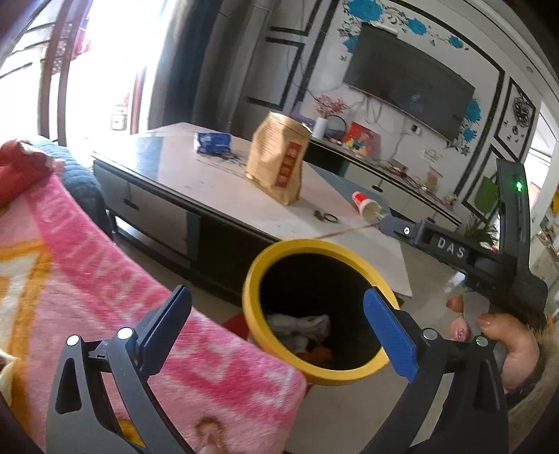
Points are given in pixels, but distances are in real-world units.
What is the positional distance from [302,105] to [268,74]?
0.512 m

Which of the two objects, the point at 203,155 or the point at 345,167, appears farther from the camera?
the point at 345,167

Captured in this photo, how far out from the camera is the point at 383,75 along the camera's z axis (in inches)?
56.64

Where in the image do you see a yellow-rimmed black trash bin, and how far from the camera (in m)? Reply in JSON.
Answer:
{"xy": [252, 290], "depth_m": 0.289}

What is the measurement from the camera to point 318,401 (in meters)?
0.606

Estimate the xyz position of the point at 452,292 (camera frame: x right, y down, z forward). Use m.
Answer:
(1.585, 0.576, 1.422)

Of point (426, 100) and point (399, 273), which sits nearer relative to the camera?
point (399, 273)

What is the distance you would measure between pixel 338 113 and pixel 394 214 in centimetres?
110.1

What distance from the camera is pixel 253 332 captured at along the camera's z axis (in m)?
0.247

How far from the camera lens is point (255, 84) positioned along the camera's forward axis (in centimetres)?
190.4

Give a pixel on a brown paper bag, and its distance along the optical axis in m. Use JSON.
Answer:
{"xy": [280, 161], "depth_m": 0.598}

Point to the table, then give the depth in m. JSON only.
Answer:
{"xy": [217, 185], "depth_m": 0.650}

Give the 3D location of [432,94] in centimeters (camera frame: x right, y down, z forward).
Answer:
(145.8, -128.7, 133.1)

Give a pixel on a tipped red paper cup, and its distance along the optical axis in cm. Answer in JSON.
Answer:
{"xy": [365, 206], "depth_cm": 74.6}

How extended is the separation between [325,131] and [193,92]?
1.313 metres

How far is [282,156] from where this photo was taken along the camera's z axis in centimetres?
58.8

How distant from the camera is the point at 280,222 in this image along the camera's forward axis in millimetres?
588

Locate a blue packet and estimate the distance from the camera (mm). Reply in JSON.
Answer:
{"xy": [213, 141], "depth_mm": 837}

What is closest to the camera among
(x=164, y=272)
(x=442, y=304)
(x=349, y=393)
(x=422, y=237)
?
(x=422, y=237)

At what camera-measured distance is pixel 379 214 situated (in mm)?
851

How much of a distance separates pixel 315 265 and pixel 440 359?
1.244 feet

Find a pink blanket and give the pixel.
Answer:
(87, 290)

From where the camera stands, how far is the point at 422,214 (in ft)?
5.478
